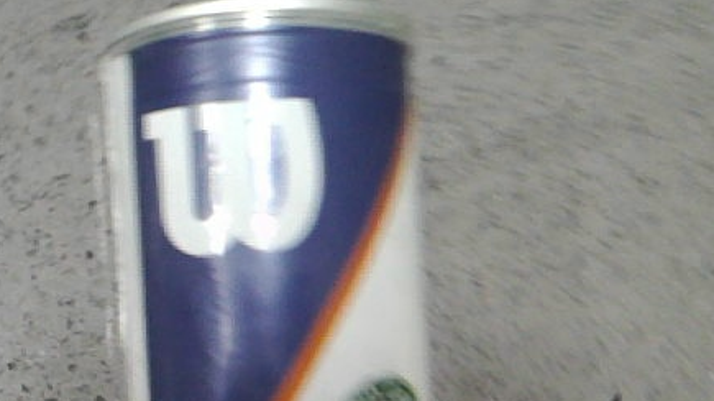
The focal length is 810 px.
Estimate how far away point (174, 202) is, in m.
0.16
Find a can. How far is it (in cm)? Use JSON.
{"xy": [261, 148], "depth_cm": 15.7}
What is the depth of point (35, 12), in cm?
21.5
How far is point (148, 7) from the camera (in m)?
0.22
